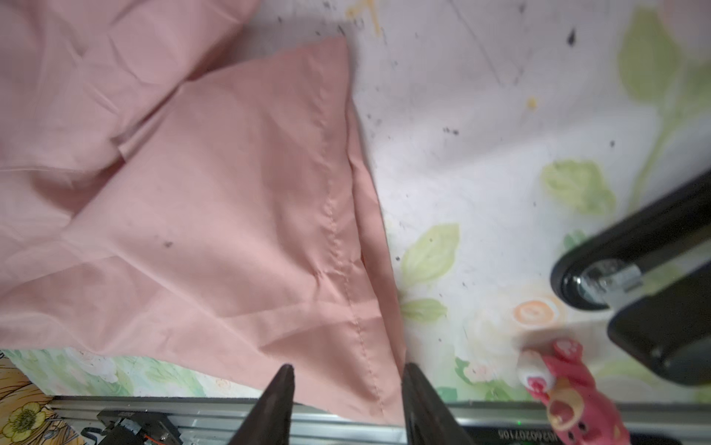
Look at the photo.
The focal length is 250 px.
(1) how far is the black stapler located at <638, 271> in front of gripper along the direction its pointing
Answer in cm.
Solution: 4.9 cm
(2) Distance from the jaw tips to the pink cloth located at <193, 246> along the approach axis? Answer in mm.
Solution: 59 mm
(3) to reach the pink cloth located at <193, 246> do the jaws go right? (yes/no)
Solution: no
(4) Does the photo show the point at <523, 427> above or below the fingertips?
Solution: below
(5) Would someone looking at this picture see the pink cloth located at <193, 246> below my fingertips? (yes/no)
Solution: no
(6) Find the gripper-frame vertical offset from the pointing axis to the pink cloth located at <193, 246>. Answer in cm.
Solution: up by 2.1 cm
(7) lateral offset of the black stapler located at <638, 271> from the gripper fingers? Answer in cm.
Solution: right by 15.9 cm
